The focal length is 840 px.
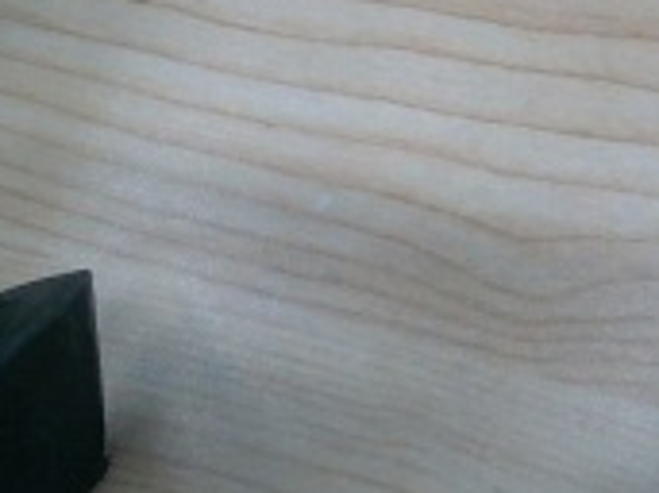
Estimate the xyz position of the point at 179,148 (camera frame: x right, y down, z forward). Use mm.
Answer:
(-21, -14, 122)

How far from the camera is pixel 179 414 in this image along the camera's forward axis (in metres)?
0.102

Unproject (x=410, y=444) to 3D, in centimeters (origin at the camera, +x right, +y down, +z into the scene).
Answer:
(1.0, 2.4, 9.9)

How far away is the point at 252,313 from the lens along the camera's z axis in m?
0.109

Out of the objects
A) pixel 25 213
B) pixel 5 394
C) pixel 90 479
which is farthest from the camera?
pixel 25 213

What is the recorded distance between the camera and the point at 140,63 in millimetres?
131

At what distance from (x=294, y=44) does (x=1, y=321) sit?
7.0 cm

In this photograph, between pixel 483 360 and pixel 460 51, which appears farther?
pixel 460 51

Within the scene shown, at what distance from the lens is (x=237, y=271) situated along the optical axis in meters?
0.112

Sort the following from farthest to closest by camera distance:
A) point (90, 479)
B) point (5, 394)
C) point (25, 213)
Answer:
point (25, 213)
point (90, 479)
point (5, 394)

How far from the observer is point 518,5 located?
0.440 feet

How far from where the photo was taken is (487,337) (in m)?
0.106

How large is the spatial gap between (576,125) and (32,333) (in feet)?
0.268

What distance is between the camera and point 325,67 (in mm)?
129

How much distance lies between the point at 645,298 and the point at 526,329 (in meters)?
0.017

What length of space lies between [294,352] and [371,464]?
0.057ft

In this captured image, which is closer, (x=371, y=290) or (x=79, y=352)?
(x=79, y=352)

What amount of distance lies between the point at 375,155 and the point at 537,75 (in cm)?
2.9

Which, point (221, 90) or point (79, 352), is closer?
point (79, 352)

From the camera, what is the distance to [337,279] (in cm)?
11.1

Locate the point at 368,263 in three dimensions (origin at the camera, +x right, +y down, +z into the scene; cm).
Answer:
(0.5, 0.2, 11.2)

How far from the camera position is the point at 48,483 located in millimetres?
78

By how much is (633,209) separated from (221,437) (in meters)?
0.063
